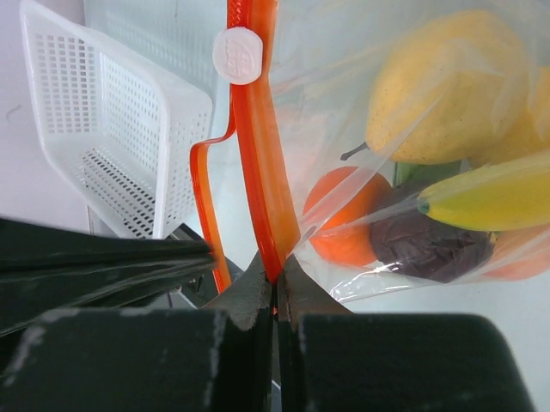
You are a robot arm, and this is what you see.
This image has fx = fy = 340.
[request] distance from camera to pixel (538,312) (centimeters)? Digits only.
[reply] 28.2
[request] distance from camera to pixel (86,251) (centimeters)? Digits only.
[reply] 12.7
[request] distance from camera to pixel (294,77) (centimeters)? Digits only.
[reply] 35.1
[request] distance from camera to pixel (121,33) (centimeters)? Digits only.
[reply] 51.8
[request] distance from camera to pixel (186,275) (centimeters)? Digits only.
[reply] 15.9
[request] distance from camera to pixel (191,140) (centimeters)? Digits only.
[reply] 41.5
